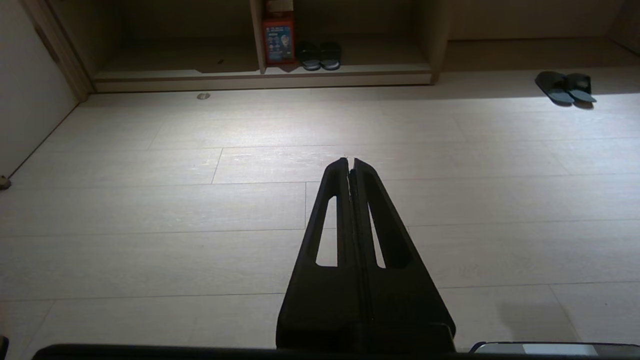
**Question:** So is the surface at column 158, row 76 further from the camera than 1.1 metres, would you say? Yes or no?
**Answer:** yes

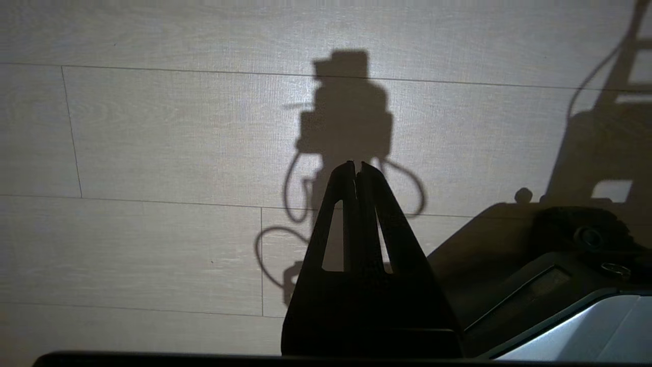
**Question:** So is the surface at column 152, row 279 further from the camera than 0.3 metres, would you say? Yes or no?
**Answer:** yes

